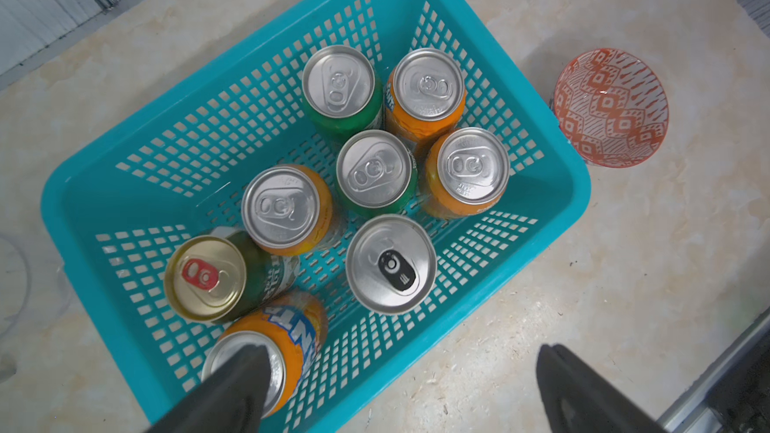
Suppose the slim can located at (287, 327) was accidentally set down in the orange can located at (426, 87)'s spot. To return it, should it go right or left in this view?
left
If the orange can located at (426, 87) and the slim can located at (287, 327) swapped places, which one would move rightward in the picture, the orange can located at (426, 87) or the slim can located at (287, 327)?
the slim can
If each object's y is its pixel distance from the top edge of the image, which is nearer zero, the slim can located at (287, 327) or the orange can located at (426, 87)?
the orange can
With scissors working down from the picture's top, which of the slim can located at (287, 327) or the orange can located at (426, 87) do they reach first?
the orange can
